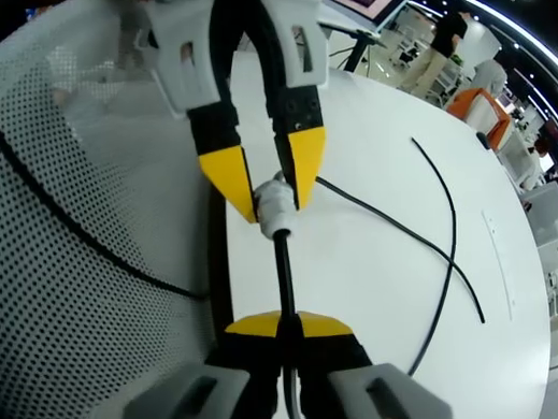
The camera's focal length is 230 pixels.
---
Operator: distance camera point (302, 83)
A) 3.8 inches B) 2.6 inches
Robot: A) 3.8 inches
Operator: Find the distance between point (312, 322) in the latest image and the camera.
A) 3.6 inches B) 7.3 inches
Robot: A) 3.6 inches
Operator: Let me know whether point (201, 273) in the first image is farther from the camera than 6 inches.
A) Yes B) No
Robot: A) Yes
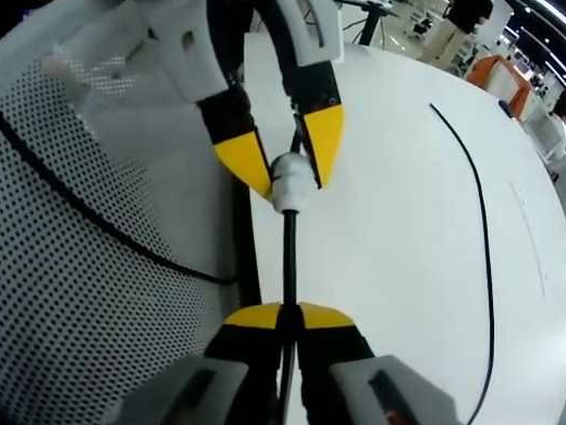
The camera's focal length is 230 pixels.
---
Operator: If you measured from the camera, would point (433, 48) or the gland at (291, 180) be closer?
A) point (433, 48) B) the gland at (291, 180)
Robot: B) the gland at (291, 180)
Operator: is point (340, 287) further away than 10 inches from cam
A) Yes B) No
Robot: B) No
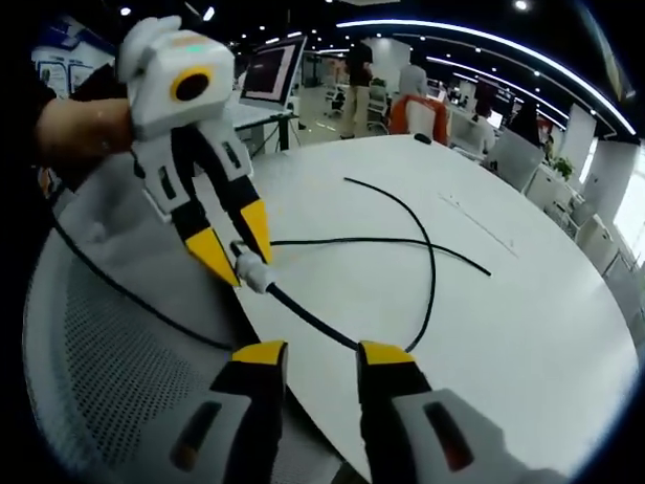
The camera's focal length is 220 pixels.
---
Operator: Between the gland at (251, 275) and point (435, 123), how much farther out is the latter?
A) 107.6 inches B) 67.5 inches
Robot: B) 67.5 inches
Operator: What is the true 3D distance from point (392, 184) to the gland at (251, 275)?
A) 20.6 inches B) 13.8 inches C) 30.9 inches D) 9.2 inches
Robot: A) 20.6 inches
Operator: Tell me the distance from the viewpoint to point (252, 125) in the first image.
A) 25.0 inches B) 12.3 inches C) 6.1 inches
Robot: B) 12.3 inches
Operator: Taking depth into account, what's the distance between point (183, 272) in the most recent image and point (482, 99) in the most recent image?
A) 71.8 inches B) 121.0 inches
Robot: B) 121.0 inches
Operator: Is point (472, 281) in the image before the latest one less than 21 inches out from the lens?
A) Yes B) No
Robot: A) Yes
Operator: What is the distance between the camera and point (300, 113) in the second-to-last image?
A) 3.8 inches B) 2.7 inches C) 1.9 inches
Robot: A) 3.8 inches
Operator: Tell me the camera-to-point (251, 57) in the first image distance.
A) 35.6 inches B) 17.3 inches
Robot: B) 17.3 inches
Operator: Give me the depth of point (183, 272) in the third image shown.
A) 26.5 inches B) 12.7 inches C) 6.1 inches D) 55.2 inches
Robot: B) 12.7 inches
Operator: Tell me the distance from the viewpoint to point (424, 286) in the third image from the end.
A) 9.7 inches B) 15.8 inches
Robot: A) 9.7 inches
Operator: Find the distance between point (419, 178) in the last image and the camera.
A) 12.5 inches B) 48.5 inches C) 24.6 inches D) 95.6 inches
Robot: C) 24.6 inches
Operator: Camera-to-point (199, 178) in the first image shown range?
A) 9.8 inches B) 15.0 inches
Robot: A) 9.8 inches
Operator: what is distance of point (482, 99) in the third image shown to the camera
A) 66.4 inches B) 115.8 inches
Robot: A) 66.4 inches
